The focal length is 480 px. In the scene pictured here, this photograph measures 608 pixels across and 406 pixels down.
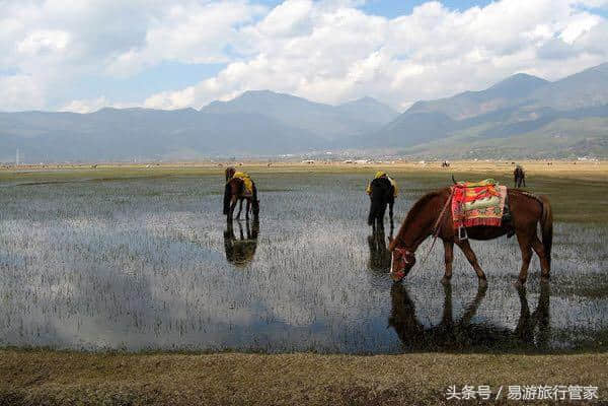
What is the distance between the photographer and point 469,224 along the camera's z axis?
11.1 meters

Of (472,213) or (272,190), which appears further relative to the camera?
(272,190)

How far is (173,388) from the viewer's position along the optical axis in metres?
6.34

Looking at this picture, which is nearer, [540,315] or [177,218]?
[540,315]

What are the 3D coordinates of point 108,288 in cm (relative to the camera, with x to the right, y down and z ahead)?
(-476, 209, 1173)

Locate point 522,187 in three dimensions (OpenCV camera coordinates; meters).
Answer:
(18.58, -1.34, 40.84)

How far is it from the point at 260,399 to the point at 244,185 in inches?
647

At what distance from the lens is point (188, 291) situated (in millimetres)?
11391

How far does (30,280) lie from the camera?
1247 centimetres

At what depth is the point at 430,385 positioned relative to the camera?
246 inches

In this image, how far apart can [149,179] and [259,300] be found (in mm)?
55047

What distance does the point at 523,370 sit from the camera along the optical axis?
6609 millimetres

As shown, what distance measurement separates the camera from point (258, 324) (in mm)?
9242

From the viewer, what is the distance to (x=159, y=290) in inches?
454

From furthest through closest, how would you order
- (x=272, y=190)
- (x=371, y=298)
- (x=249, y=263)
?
(x=272, y=190)
(x=249, y=263)
(x=371, y=298)

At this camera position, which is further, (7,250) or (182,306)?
(7,250)

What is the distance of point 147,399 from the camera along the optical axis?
614cm

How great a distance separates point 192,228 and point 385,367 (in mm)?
14749

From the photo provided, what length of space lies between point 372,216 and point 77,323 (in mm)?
12305

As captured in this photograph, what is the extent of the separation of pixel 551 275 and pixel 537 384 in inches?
273

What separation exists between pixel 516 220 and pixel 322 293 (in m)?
4.80

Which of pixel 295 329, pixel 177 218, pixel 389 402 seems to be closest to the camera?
pixel 389 402

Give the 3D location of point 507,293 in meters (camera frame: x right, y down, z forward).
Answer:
(4.59, 2.05, 10.86)
